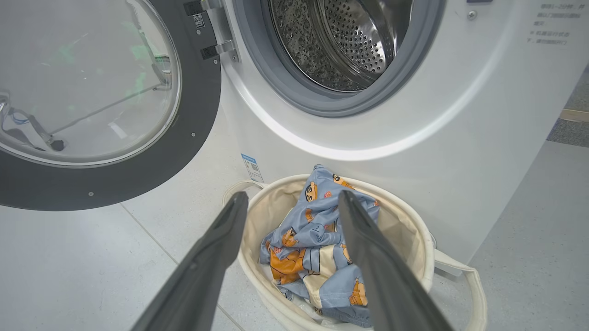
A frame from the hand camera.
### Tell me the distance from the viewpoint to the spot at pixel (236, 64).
Approx. 51.5 cm

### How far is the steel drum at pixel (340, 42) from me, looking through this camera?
Approx. 74.6 cm

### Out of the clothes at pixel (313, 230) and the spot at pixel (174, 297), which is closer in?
The spot at pixel (174, 297)

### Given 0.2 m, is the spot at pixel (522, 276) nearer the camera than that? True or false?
False

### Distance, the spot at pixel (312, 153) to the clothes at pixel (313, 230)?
Approx. 19.8 cm

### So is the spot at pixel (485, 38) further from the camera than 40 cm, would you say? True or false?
False

